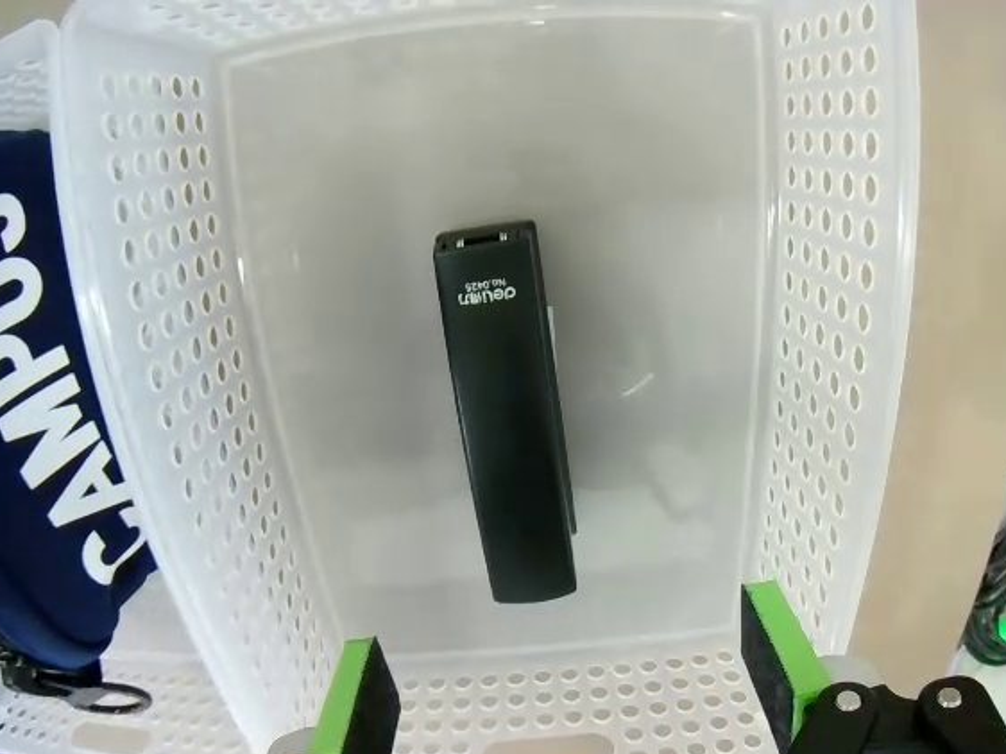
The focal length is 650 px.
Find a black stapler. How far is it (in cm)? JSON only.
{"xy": [503, 409], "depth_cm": 18.5}
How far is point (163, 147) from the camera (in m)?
0.155
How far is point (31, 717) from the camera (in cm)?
24.2
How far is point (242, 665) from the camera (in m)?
0.199
